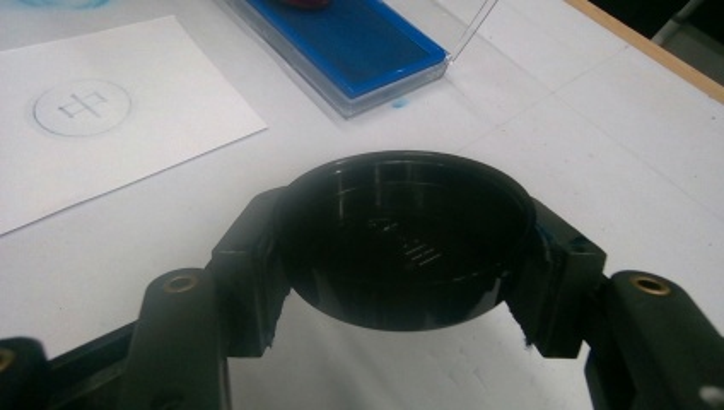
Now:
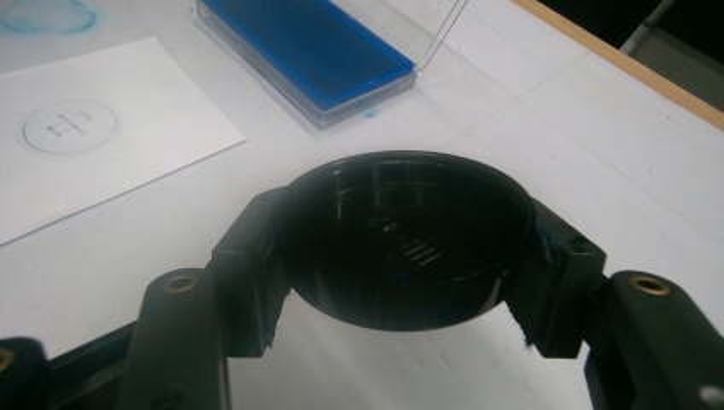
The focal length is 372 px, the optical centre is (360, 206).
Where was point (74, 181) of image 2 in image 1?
[85, 166]
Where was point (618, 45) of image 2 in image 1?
[651, 39]
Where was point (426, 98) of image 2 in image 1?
[456, 89]
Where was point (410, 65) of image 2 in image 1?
[442, 54]
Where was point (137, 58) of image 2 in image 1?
[154, 37]
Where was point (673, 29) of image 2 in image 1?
[707, 25]
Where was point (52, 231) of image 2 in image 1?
[60, 219]
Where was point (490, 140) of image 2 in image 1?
[525, 137]
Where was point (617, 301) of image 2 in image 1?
on the gripper
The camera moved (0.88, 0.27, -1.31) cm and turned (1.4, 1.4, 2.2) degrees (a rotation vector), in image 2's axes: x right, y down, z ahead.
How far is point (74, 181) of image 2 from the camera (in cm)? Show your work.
Same point in image 1: (85, 166)
Lens distortion: small
With the camera's turn undone = (85, 166) rotated by (-1.4, -1.4, -2.2) degrees = (70, 185)
Parallax in x = 70 - 74 = -4 px, too small to triangulate
Estimated depth ~ 16.6 cm
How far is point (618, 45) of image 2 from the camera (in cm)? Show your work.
Same point in image 1: (651, 39)
Lens distortion: small
With the camera's turn undone = (651, 39) rotated by (-1.4, -1.4, -2.2) degrees = (627, 42)
Parallax in x = 627 - 618 = 9 px, too small to triangulate
Estimated depth ~ 141.3 cm
